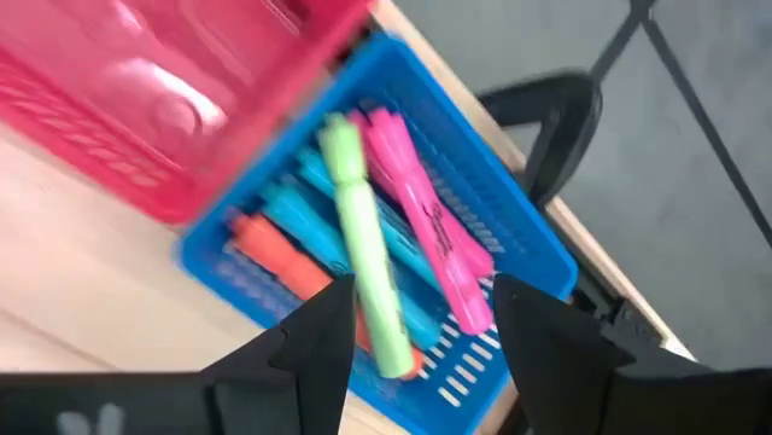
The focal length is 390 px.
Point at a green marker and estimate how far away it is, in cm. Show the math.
Position in the image: (361, 253)
Edges: (347, 251), (383, 241)
Size in the image = √((383 − 347)² + (251 − 241)²) = 37 px
True size ≈ 1.7 cm
Distance from the camera = focal length × true size ÷ size in the image = 390 × 1.7 ÷ 37 = 17.9 cm
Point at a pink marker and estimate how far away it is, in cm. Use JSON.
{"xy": [421, 230], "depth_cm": 18.6}
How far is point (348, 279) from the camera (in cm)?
10.2
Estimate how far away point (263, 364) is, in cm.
5.9
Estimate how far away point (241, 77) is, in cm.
17.8
